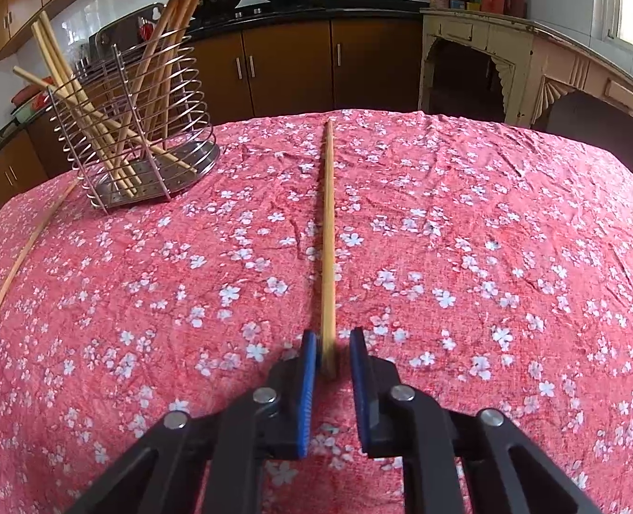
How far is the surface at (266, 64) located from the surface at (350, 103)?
About 16.2 inches apart.
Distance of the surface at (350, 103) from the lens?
About 46.7 inches from the camera.
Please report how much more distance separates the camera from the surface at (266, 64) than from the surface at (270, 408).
Just about 37.7 inches.
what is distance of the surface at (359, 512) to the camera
It's 2.9 inches away.
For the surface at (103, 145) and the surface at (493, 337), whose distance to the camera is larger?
The surface at (103, 145) is further away.
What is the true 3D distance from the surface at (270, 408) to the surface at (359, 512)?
~2.3 inches
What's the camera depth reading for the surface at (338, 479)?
Estimated at 3.3 inches.
